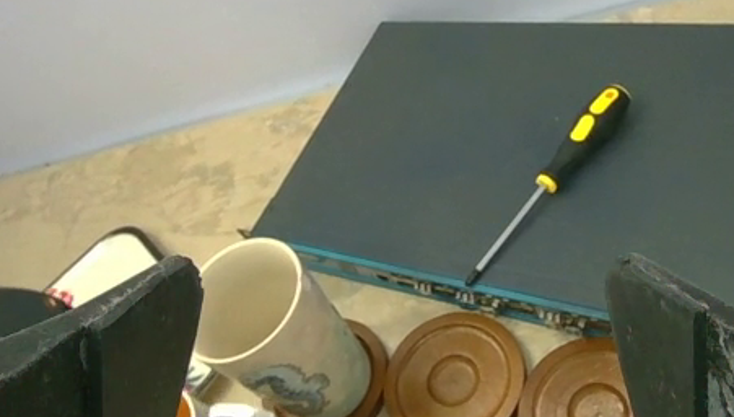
Please tell me the depth of the point at (381, 210) as seen from the camera. No need to be exact. Answer in a sentence. Looking through the camera, the point at (381, 210) is about 61 cm away.
The point at (144, 95) vs the point at (422, 367), which is nearer the lens? Answer in a sentence. Between the point at (144, 95) and the point at (422, 367), the lens is nearest to the point at (422, 367).
Judging from the image, how far is the point at (567, 35) from the point at (381, 210)? No need to be exact. Answer in a sentence. The point at (567, 35) and the point at (381, 210) are 24 cm apart.
